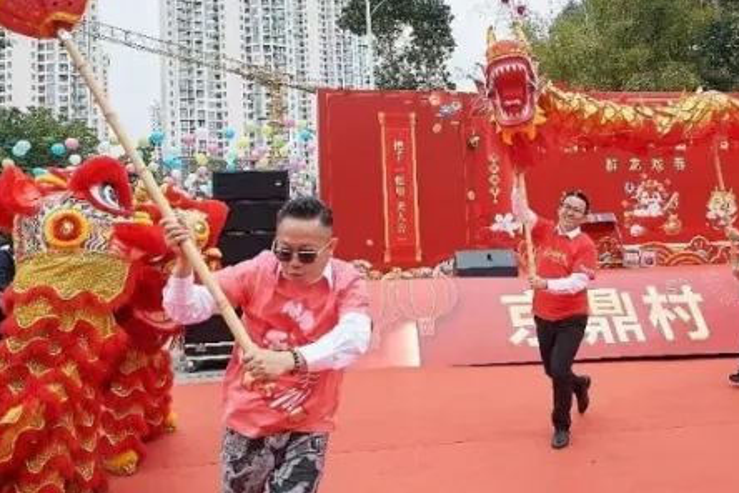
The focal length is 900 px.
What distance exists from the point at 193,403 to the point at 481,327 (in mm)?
2564

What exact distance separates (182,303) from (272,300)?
0.26 meters

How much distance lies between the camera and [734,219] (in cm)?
1273

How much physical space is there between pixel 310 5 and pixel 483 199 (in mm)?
24288

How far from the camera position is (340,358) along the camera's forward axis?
2.47 m

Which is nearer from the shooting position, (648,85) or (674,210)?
(674,210)

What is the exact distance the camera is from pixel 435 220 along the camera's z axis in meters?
13.2

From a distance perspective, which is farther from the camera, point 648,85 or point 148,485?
point 648,85

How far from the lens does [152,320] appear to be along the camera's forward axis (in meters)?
4.23

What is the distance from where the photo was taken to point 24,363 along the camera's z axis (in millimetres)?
3978

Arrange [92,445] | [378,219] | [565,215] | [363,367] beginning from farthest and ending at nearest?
[378,219] → [363,367] → [565,215] → [92,445]

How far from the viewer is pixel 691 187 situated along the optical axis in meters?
13.5

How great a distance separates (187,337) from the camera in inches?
341

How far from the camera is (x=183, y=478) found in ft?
15.3

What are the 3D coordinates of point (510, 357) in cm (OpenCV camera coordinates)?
(122, 94, 777)

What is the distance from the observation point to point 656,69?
2122cm

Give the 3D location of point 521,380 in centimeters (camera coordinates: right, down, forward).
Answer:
(118, 102, 697)

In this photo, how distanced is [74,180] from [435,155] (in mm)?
9545

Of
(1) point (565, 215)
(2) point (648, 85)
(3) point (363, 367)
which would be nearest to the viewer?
(1) point (565, 215)

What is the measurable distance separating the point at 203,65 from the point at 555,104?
2452 cm

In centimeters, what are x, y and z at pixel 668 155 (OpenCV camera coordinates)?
(457, -139, 1346)

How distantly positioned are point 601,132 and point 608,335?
5.72 feet
